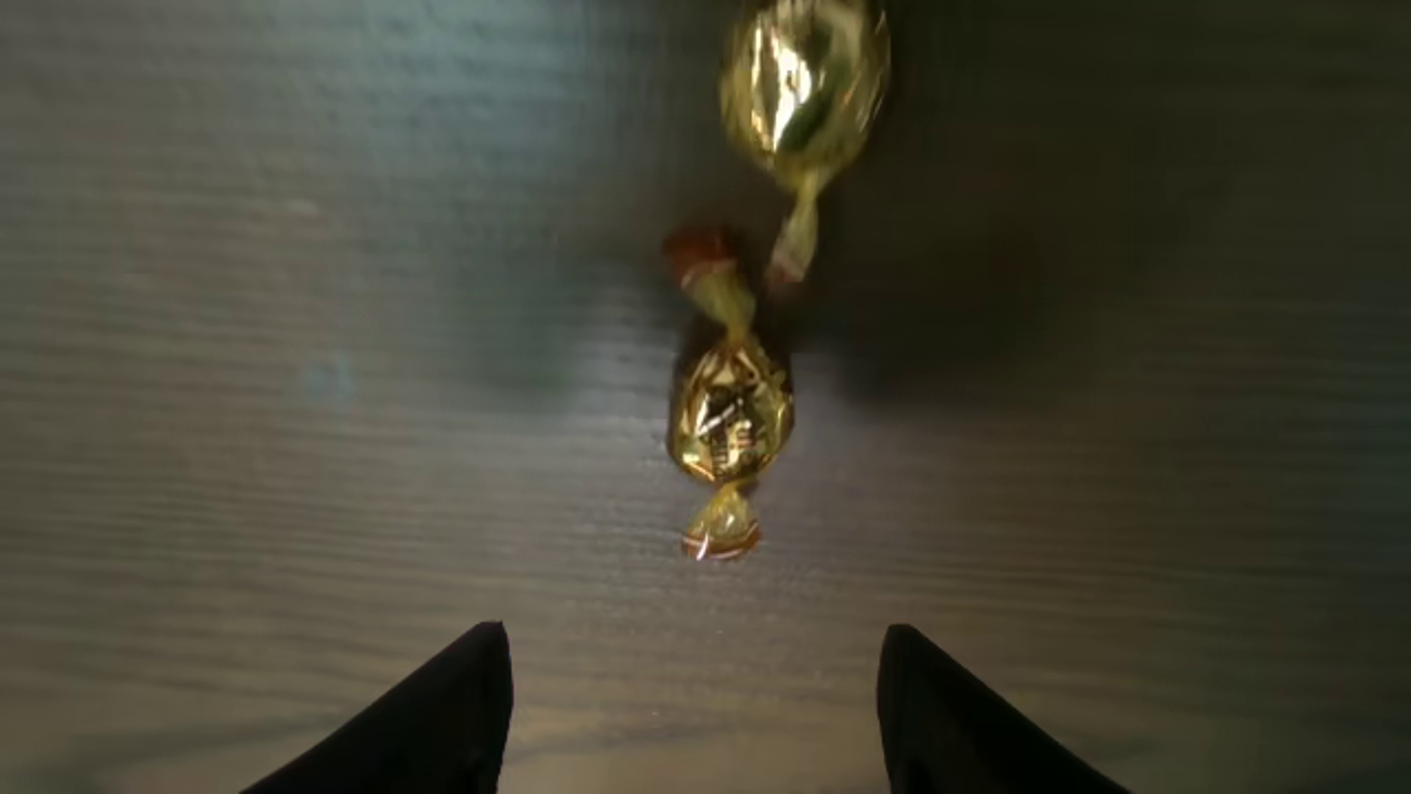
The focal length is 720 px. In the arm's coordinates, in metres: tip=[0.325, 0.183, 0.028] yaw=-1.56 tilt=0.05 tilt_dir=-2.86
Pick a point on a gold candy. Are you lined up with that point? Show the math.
Gold candy: at (733, 420)
Where the gripper would land: (703, 498)
Offset right in the picture ~ 0.004 m
Offset up in the picture ~ 0.016 m
Picture right, in the arm's axes = (cos(yaw), sin(yaw)) = (cos(-1.56), sin(-1.56)) = (0.011, -1.000)
Picture up, in the arm's axes = (-sin(yaw), cos(yaw)) = (1.000, 0.011)
Move = offset right * picture right + offset up * picture up = 0.004 * (0.011, -1.000) + 0.016 * (1.000, 0.011) = (0.016, -0.004) m
Target = tip + move = (0.325, 0.183) + (0.016, -0.004) = (0.341, 0.179) m
Length of the move = sqrt(0.016**2 + (-0.004)**2) = 0.016 m
Lined up (within 0.02 m)? 0.016 < 0.02, so yes
